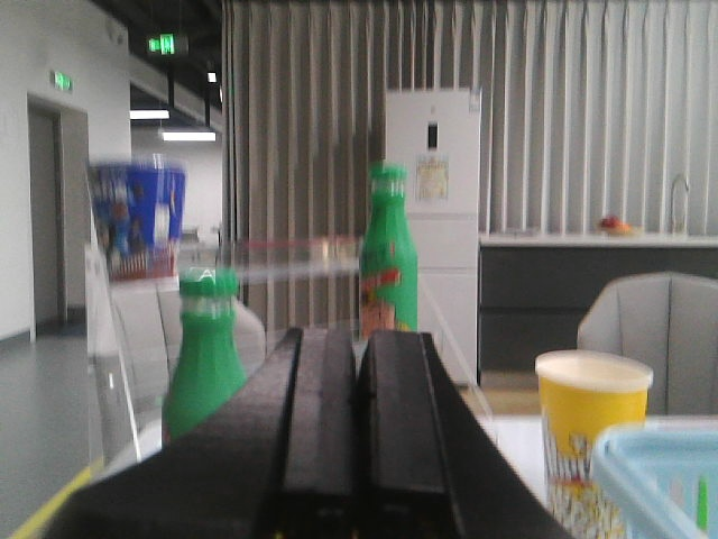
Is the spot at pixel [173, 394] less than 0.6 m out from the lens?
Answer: yes
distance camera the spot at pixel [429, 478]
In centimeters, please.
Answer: 7.1 cm
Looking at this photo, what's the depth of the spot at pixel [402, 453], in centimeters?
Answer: 7.6 cm
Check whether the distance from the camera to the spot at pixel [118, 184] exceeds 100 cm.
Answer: no
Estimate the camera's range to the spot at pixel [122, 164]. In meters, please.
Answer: 0.479 m
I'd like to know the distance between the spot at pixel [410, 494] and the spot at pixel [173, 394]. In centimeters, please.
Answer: 36.8 cm
